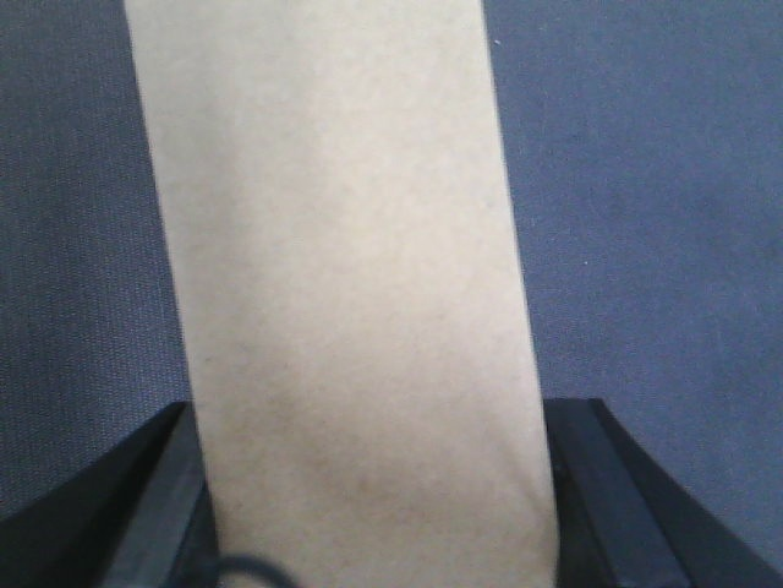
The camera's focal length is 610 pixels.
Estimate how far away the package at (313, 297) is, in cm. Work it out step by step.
Physical size ≈ 5.0 cm
Endpoints: (182, 317), (519, 266)
Apparent size = √((519 − 182)² + (317 − 266)²) = 341 px
Depth = focal length × physical size / apparent size = 610 × 5.0 / 341 = 8.9 cm
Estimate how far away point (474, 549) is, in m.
0.08
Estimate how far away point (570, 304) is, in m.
0.36
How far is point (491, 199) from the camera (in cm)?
9.1
